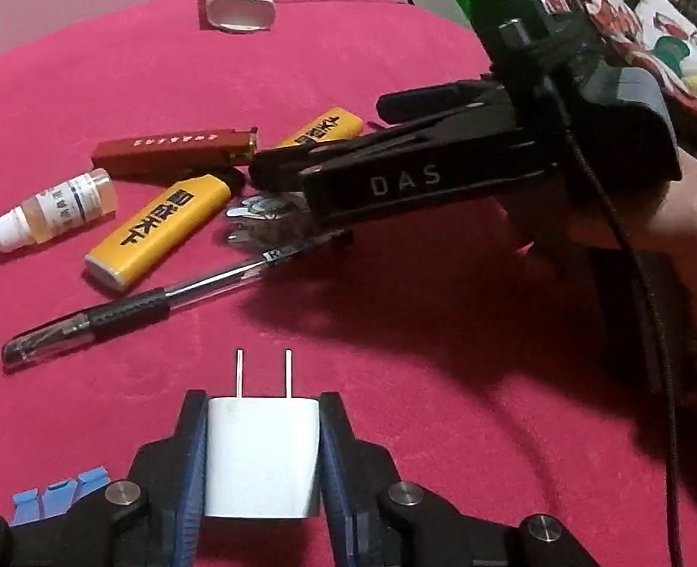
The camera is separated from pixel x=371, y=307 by 7.3 inches.
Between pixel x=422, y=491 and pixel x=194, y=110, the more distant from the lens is pixel x=194, y=110.
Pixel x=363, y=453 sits 3.6 inches from the camera.
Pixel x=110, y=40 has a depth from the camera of 11.5 inches.
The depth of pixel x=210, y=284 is 6.6 inches.
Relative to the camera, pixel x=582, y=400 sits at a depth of 7.2 inches.
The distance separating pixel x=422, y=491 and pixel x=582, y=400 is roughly 5.5 inches.
